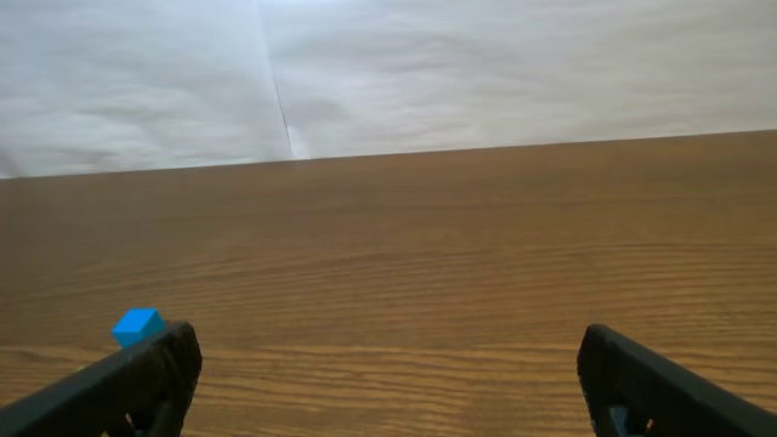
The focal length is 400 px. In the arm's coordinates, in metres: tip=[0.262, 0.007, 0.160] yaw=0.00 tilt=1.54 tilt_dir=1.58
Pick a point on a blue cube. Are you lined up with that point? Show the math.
Blue cube: pixel (137, 327)
Spot straight below the gripper: below the image
Offset right in the image: about -0.228 m
Offset up in the image: about 0.166 m
Image right, in the arm's axes = (cos(yaw), sin(yaw)) = (cos(0.00), sin(0.00)) = (1.000, 0.000)
Image up, in the arm's axes = (-sin(yaw), cos(yaw)) = (0.000, 1.000)
Move = offset right * image right + offset up * image up = -0.228 * (1.000, 0.000) + 0.166 * (0.000, 1.000) = (-0.228, 0.166) m
Goal = tip + move = (0.262, 0.007) + (-0.228, 0.166) = (0.034, 0.173) m
Length of the move = sqrt((-0.228)^2 + 0.166^2) = 0.282 m
Lined up (within 0.02 m)? 0.282 >= 0.02, so no
